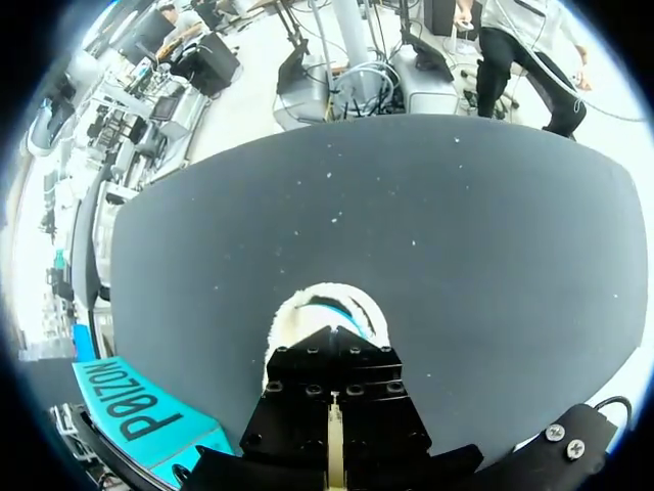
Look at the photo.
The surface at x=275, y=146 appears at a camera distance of 20.1 cm.
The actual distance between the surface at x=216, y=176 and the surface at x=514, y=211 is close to 31.4 cm.
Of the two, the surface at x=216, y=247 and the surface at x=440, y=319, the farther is the surface at x=216, y=247.
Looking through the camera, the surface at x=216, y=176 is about 21.8 cm away.
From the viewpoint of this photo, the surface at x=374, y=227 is 16.7 cm away.
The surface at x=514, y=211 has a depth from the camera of 13.7 cm.
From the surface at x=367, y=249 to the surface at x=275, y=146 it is 14.3 cm.
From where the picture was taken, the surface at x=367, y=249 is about 16.6 cm away.
